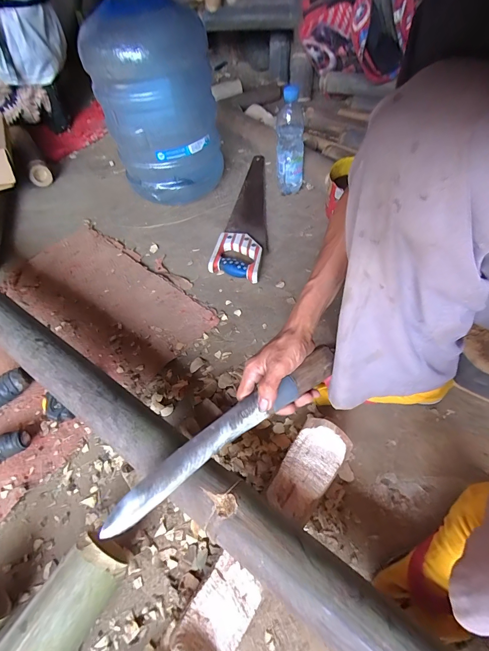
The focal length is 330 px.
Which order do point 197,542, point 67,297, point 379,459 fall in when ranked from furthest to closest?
point 67,297 > point 379,459 > point 197,542

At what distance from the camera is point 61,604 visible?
1.159 feet

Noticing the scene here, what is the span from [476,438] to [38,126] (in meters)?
1.488

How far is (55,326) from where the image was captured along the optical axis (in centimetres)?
65.7

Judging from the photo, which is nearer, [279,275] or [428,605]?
[428,605]

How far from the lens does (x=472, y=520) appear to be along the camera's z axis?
37.9 cm

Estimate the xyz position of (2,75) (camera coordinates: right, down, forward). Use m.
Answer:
(-0.749, -0.774, 1.016)

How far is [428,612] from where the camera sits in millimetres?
370

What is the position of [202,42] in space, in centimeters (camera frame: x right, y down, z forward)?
(-8.7, -58.1, 67.9)

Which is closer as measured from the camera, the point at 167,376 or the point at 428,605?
the point at 428,605

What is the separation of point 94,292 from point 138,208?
0.924ft

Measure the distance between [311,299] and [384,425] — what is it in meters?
0.260

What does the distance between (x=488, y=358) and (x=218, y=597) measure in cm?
46.5

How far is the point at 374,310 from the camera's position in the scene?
11.37 inches

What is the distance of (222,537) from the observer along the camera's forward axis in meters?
0.361

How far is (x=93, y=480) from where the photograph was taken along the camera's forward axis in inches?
19.59

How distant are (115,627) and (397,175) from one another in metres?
0.554

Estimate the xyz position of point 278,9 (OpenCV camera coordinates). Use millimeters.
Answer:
(94, -887, 929)

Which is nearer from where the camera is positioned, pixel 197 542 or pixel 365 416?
pixel 197 542

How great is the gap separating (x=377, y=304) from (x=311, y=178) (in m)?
0.644

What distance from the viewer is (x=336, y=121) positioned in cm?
92.8

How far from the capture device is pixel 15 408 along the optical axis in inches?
21.96

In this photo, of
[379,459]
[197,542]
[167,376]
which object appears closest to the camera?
[197,542]
